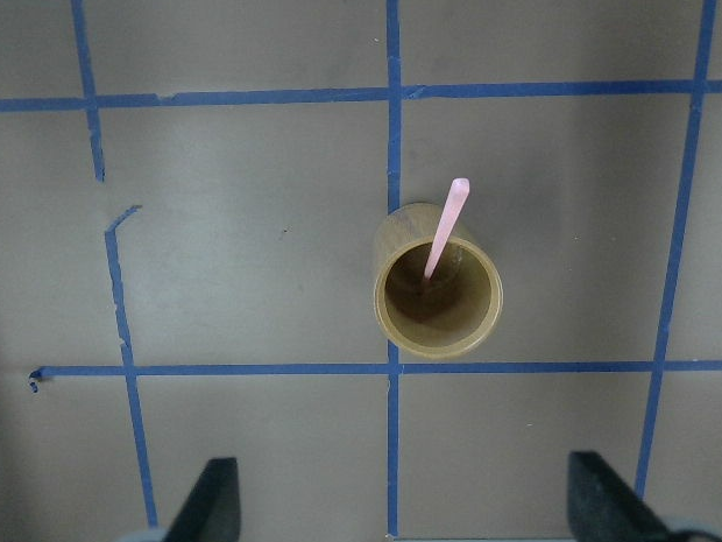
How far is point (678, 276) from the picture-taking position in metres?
0.463

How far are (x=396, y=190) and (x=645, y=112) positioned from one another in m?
0.207

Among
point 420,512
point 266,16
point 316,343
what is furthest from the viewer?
point 420,512

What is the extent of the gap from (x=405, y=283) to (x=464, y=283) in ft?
0.194

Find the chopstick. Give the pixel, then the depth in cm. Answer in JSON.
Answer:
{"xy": [445, 234], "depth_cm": 29.9}

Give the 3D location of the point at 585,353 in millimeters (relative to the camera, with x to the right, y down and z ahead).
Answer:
(203, 75, 486)

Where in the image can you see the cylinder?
[436,282]

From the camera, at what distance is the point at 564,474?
20.61 inches

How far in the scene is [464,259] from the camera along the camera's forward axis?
422 millimetres

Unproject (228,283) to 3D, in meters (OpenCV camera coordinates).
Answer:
(-0.117, 0.011, 0.477)

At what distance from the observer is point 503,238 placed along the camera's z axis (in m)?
0.458

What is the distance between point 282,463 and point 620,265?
0.363 meters

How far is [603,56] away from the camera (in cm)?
41.4

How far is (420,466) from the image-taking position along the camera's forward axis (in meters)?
0.526

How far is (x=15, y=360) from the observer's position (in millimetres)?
506

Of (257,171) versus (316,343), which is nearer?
(257,171)

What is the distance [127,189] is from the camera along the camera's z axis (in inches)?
17.94

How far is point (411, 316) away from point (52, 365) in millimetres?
347

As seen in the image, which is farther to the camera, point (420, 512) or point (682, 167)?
point (420, 512)
